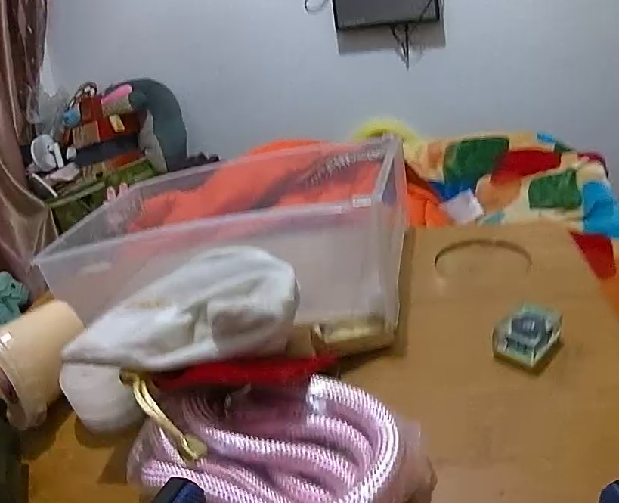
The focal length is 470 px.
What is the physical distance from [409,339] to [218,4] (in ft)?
6.467

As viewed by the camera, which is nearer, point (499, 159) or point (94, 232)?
point (94, 232)

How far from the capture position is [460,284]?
288 millimetres

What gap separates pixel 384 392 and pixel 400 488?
0.070m

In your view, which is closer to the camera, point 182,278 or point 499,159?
point 182,278

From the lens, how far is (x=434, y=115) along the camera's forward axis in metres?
1.764

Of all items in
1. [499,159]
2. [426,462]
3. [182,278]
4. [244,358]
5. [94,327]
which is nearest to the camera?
[426,462]

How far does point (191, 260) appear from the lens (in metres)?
0.249

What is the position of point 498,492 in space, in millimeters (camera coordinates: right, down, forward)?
(68, 87, 145)

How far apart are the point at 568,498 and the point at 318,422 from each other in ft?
0.325

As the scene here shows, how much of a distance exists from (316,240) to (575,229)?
57.9 cm

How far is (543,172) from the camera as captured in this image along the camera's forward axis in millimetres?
774

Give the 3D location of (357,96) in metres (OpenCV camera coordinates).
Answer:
(0.168, -0.631, 1.817)

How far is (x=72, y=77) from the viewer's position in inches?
81.67

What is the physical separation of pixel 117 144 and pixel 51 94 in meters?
0.655

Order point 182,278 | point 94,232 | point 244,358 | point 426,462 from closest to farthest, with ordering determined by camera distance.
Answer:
1. point 426,462
2. point 244,358
3. point 182,278
4. point 94,232

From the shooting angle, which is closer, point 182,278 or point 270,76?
point 182,278

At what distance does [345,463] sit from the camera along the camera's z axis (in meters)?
0.148

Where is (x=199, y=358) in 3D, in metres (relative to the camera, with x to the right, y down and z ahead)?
(-0.044, 0.040, 0.180)

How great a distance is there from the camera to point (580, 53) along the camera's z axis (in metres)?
1.478

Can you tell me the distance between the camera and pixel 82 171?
184.2 cm

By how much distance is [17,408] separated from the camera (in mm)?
224

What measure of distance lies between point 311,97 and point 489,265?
1.695m
